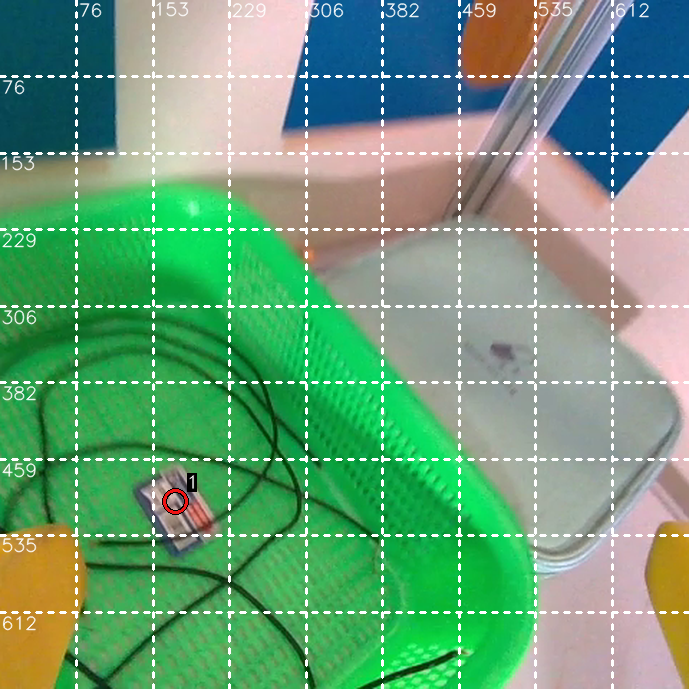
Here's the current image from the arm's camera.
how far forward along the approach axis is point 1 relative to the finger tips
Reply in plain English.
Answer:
The fingertips would draw even with point 1 after a forward move of 21.3 centimeters.
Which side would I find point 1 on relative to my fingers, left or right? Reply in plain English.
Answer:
Relative to the gripper, point 1 is on the left.
